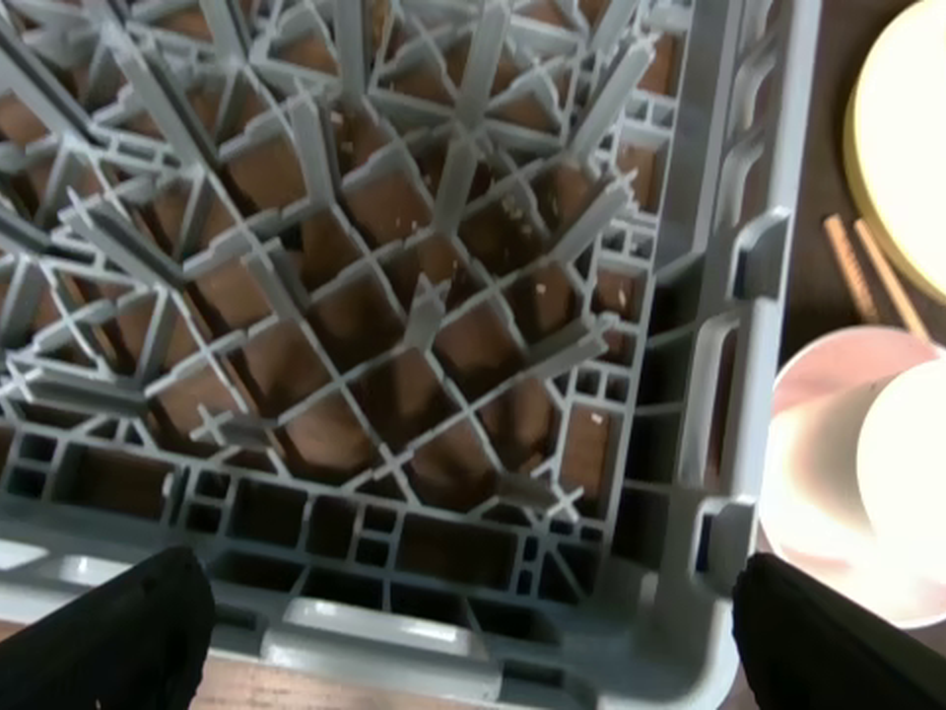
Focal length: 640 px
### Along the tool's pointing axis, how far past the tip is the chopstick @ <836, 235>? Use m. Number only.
0.244

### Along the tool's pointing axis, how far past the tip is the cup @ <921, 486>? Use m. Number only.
0.105

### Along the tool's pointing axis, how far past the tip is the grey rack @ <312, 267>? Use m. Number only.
0.198

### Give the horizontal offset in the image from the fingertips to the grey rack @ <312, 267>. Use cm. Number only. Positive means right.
-7.0

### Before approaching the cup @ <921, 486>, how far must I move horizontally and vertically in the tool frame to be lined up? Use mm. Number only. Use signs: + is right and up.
[155, -64]

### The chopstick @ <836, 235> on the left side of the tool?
no

